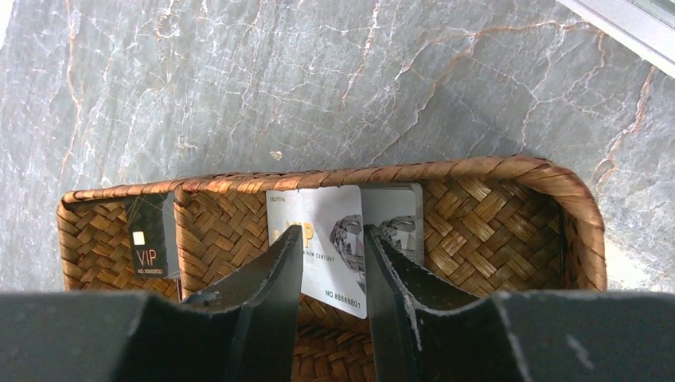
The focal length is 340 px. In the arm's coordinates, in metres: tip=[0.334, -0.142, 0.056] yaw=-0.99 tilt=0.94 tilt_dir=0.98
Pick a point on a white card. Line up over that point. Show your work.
White card: pixel (321, 208)
Spot straight below the gripper: (340, 229)
Offset right in the image ≈ -0.011 m
Offset up in the image ≈ 0.009 m
Image right, in the arm's axes = (cos(yaw), sin(yaw)) = (cos(-0.99), sin(-0.99)) = (0.549, -0.836)
Image up, in the arm's axes = (-sin(yaw), cos(yaw)) = (0.836, 0.549)
Move = offset right × image right + offset up × image up = -0.011 × (0.549, -0.836) + 0.009 × (0.836, 0.549) = (0.001, 0.014) m
Target = tip + move = (0.334, -0.142) + (0.001, 0.014) = (0.335, -0.128) m
Length of the move = √(0.001² + 0.014²) = 0.014 m
Lined up already (within 0.02 m)? 0.014 < 0.02, so yes
